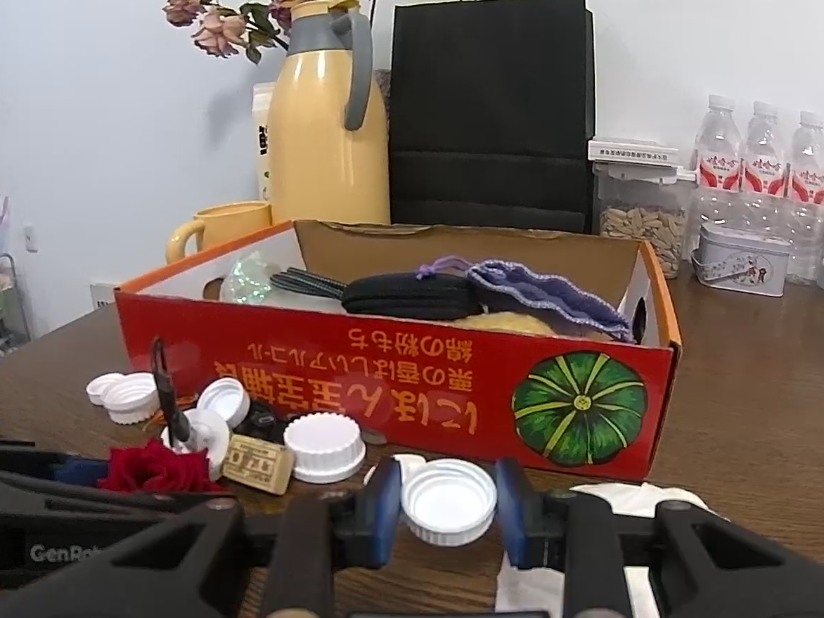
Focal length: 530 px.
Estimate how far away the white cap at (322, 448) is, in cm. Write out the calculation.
Real span ~ 3.3 cm
Endpoints: (294, 456), (361, 437)
Span in pixels = sqrt((361 - 294)**2 + (456 - 437)**2) = 70 px
Distance = focal length * real span / span in pixels = 530 * 3.3 / 70 = 25.0 cm
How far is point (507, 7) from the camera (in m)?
0.52
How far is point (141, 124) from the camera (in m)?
0.92
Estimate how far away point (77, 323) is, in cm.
44.5
